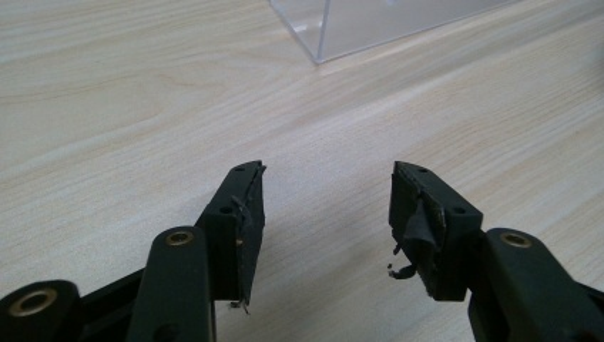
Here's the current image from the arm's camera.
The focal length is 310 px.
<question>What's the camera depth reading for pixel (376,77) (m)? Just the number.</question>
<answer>0.167</answer>
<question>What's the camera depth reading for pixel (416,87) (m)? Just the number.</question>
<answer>0.166</answer>
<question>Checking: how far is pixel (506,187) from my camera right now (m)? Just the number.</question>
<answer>0.141</answer>
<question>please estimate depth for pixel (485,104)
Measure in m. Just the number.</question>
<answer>0.164</answer>
